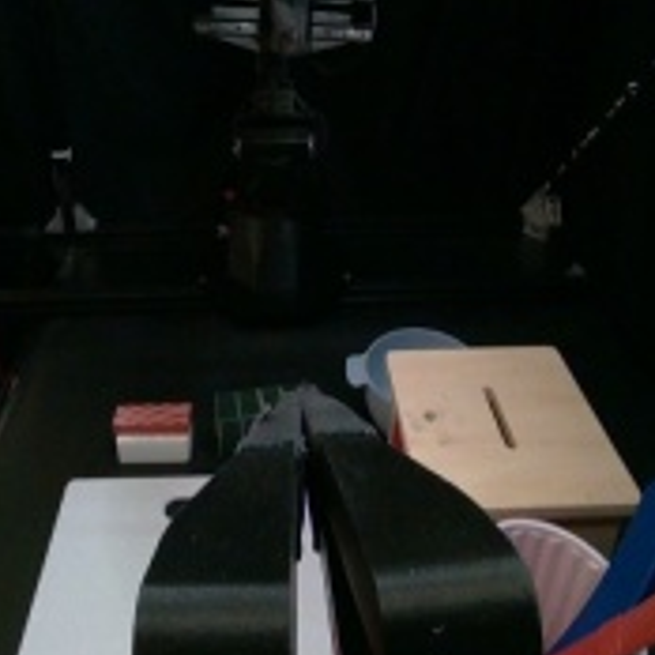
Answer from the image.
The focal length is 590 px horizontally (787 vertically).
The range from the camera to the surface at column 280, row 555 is 77mm.
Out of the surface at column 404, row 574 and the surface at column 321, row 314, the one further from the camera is the surface at column 321, row 314.
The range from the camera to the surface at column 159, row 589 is 71mm.
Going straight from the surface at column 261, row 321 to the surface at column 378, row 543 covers 598mm.
